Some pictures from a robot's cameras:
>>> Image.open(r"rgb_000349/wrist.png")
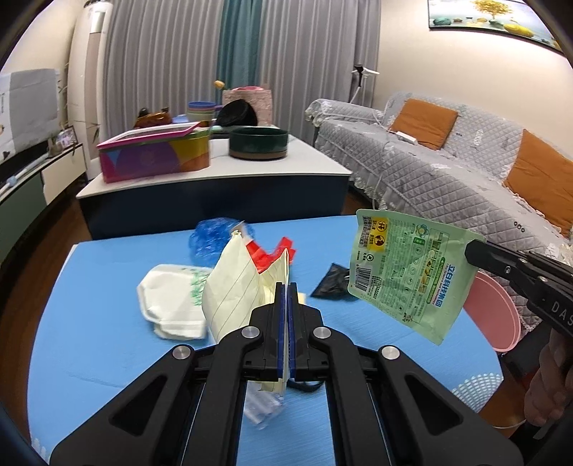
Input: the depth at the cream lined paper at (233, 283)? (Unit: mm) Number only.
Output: 121
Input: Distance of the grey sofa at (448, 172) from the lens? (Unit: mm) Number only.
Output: 670
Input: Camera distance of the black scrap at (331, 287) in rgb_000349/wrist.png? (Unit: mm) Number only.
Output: 292
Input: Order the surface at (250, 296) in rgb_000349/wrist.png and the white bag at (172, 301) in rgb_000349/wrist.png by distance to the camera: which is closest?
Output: surface at (250, 296) in rgb_000349/wrist.png
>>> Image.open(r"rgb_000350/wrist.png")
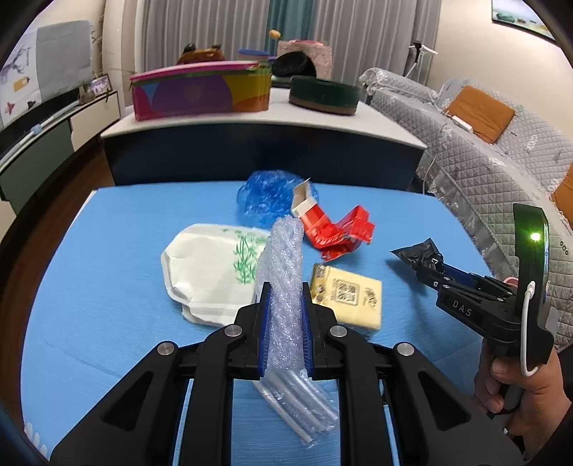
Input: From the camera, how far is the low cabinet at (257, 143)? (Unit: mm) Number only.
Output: 311
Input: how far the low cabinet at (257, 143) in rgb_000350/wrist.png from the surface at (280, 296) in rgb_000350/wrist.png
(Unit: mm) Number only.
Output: 264
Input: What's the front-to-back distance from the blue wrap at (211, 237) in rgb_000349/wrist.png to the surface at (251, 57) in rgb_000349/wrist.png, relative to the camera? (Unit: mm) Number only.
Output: 1221
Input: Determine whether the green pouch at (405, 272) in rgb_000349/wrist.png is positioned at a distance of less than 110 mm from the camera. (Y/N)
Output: N
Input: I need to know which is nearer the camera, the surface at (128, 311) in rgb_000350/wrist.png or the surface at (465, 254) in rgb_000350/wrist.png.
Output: surface at (128, 311) in rgb_000350/wrist.png
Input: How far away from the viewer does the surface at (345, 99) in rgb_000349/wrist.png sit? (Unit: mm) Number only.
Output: 2085
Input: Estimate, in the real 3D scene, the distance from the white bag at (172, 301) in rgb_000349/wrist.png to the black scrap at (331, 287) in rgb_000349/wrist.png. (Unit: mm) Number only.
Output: 206
